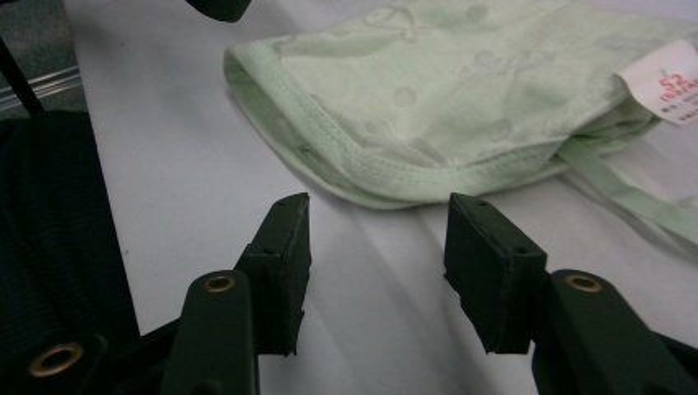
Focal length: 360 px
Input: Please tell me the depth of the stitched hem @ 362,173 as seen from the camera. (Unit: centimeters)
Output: Roughly 9.8 centimeters from the viewpoint.
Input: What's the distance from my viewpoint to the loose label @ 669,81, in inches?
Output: It's about 3.8 inches away.
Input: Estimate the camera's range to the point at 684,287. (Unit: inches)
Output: It's about 4.3 inches away.
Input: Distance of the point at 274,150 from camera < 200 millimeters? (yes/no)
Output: yes
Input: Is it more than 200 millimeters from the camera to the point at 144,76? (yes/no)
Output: no
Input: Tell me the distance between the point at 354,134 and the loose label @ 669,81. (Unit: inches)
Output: 3.4 inches or so.
